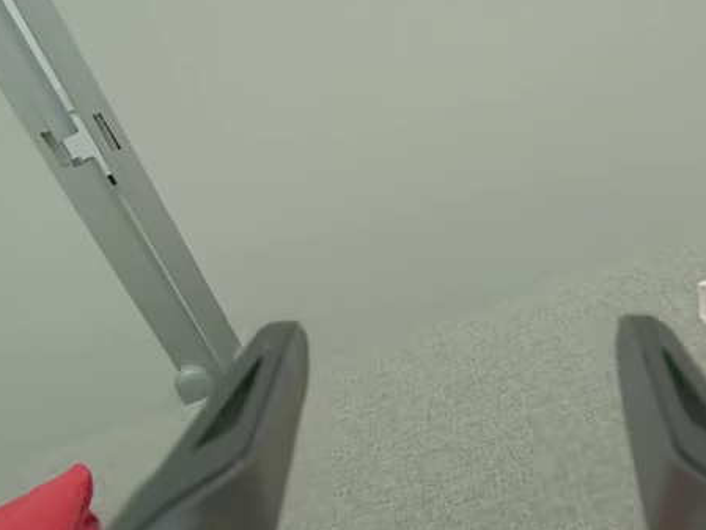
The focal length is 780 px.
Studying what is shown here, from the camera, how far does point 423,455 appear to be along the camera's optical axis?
0.324 meters

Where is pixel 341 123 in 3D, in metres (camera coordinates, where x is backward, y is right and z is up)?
(-0.705, -0.008, 0.126)

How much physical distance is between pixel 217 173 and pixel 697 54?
1.461 ft

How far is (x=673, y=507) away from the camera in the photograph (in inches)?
3.26

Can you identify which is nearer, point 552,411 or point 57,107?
point 552,411

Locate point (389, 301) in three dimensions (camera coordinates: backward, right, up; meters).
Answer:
(-0.779, 0.038, -0.037)

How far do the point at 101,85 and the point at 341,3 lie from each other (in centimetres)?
22.1

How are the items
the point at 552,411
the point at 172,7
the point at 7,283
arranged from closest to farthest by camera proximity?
the point at 552,411 → the point at 172,7 → the point at 7,283

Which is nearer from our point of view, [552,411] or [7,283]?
[552,411]

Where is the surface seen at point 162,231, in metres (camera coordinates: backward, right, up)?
(-0.758, -0.177, 0.031)

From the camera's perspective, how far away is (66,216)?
75.3 cm

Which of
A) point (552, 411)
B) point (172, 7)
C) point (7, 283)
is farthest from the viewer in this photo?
point (7, 283)

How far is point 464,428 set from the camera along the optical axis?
1.081 feet

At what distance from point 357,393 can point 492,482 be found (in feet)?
0.388

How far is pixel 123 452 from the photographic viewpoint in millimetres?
449

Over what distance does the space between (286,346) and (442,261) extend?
66.6 centimetres

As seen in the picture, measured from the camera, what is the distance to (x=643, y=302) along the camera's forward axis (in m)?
0.364

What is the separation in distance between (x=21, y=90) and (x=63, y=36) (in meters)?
0.064

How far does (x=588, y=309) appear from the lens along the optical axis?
0.384m

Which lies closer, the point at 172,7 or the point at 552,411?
the point at 552,411

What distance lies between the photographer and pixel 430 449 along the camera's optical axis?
32.6cm

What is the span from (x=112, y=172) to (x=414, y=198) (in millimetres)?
277

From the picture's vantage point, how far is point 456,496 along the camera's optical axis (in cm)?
29.4
